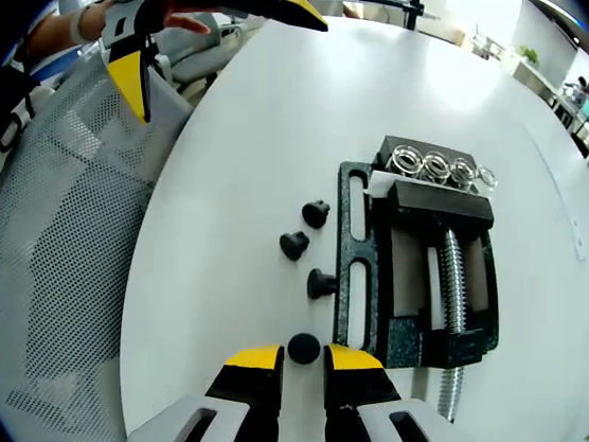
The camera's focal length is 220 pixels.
Input: Which sits in front relative to the camera, the end stopper at <302, 347> or point <222, 229>?
A: the end stopper at <302, 347> B: point <222, 229>
Output: A
Input: Give the depth of the threaded steel screw at <450, 277> relative to the camera.
A: 1.9 inches B: 4.1 inches
Output: B
Input: Depth check: is point <421, 314> in front of point <359, 304> from the camera's point of view?
A: Yes B: No
Output: A
